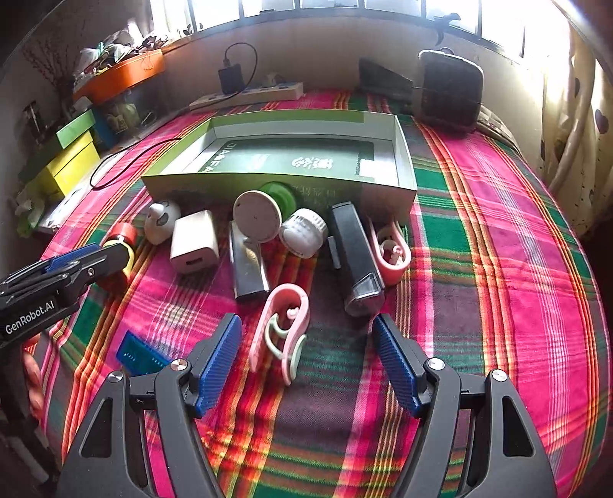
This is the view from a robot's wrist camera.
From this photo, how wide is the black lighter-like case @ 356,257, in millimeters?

Roughly 22 millimeters.

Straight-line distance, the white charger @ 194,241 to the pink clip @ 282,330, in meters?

Roughly 0.082 meters.

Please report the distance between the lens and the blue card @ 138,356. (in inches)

Roughly 4.1 inches.

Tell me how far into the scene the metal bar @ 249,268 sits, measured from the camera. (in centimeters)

Roughly 14.2 centimeters.

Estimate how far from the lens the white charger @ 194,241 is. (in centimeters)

Roughly 14.4 centimeters.

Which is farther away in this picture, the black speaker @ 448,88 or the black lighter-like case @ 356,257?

The black speaker.

